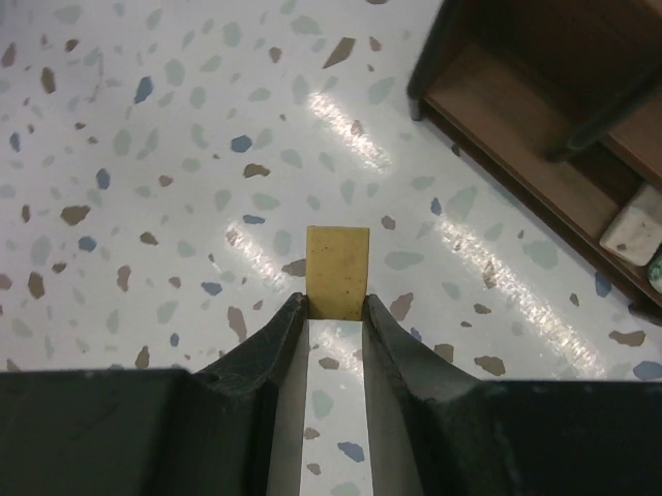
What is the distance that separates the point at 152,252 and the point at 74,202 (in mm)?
78

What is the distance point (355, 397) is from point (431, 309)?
78 mm

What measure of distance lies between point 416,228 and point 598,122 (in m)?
0.125

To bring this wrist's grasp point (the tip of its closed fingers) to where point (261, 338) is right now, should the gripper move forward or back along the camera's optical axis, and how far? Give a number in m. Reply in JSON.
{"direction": "back", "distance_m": 0.047}

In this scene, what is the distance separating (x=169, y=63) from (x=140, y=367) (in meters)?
0.226

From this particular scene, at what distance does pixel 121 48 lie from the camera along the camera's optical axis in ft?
0.991

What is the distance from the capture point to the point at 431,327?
0.262 m

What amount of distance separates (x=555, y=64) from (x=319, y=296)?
15.5cm

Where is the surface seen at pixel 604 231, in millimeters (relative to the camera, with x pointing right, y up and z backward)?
(132, 11, -201)

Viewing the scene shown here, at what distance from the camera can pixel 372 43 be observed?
266mm

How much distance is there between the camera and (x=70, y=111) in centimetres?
31.1

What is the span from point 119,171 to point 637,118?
0.319 metres

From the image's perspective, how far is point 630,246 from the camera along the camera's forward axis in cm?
18.8

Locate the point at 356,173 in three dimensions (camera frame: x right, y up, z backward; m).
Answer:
(0.011, 0.054, -0.270)

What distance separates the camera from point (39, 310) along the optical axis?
1.049 ft

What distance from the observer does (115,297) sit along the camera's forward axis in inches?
12.06

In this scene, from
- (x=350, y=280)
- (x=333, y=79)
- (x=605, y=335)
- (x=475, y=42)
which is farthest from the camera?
(x=333, y=79)

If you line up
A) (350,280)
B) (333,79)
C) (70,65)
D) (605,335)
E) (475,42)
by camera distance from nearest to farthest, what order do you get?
(350,280)
(475,42)
(605,335)
(333,79)
(70,65)

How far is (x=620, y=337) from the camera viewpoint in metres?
0.241

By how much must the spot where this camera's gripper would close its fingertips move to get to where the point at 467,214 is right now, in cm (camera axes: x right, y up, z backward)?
(8.2, 4.3, -10.7)

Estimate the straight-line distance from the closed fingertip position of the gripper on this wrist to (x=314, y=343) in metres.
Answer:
0.136

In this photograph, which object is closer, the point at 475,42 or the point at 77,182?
the point at 475,42

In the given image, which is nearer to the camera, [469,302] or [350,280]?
[350,280]

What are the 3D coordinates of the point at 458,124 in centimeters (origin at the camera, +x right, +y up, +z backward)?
(6.3, 6.9, -21.5)

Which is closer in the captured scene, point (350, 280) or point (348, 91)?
point (350, 280)

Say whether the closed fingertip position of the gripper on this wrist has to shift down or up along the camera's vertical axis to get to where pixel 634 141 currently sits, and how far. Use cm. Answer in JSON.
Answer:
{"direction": "up", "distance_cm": 6.3}

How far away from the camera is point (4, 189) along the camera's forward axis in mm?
324
